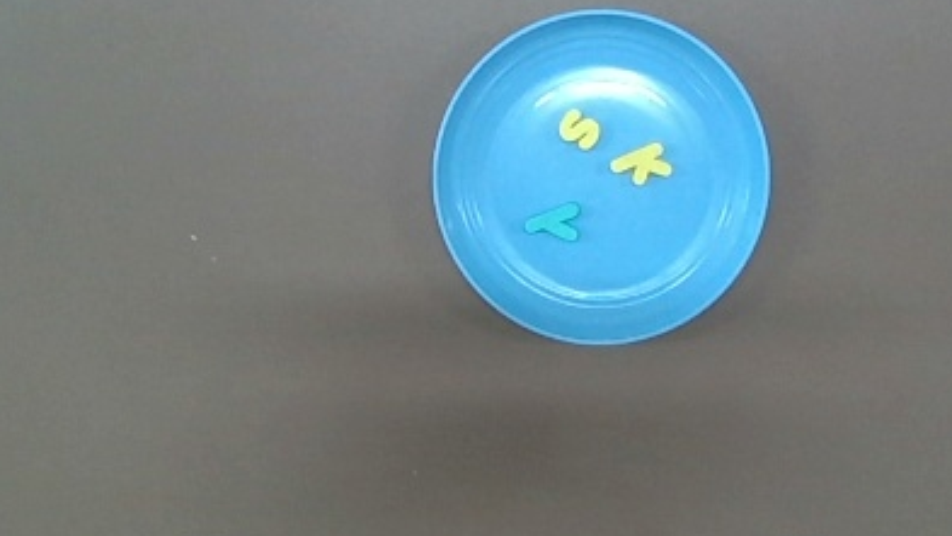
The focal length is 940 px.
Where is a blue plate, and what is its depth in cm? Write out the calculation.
Pixel: (599, 175)
Edges: (434, 177), (769, 177)
Apparent size = 769 - 434 = 335 px
True size ≈ 19.7 cm
Distance from the camera = focal length · true size / apparent size = 940 · 19.7 / 335 = 55.3 cm
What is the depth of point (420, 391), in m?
0.59
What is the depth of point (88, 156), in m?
0.58
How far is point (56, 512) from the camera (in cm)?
60.4
